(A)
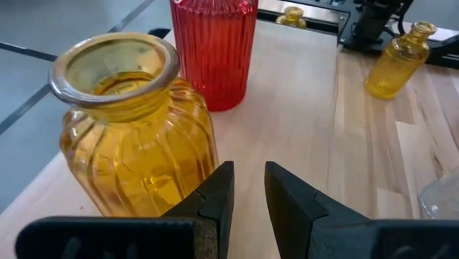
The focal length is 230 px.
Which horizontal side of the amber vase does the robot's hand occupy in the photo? Right
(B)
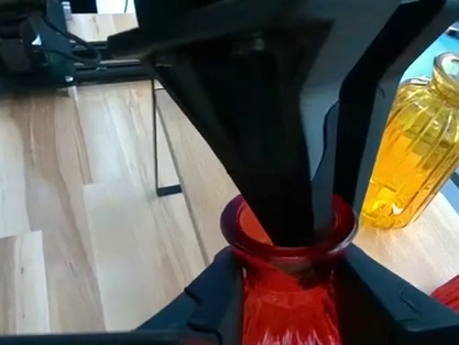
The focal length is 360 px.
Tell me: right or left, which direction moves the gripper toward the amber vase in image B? Right
